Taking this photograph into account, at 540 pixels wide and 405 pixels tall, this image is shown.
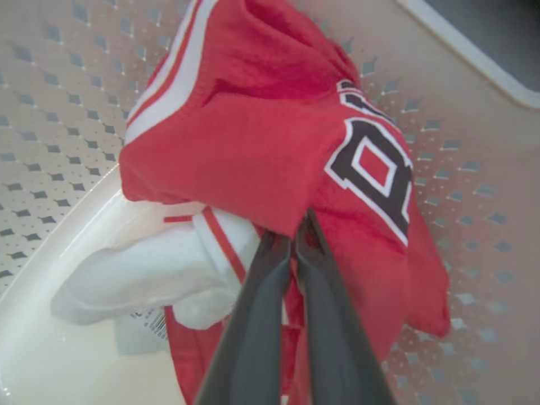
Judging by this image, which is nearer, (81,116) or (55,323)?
(81,116)

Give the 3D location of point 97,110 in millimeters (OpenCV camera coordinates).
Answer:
(-94, -51, 157)

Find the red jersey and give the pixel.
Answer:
(255, 151)

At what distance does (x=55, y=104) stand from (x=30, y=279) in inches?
4.65

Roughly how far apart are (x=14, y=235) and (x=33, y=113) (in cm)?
8.3

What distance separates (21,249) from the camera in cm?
17.9

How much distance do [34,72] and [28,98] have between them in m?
0.01

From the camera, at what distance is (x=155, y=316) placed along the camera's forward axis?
0.19 m

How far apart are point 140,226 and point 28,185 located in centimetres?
6.4

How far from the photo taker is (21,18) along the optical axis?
101 millimetres

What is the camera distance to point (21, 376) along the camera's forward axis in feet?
0.59

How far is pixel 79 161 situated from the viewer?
0.17 meters

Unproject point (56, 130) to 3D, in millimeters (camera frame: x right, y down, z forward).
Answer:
(-109, -37, 148)

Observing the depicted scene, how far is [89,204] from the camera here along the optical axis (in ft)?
0.64

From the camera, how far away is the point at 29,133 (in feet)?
0.45

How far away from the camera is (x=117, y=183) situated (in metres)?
0.20

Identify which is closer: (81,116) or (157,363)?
(81,116)
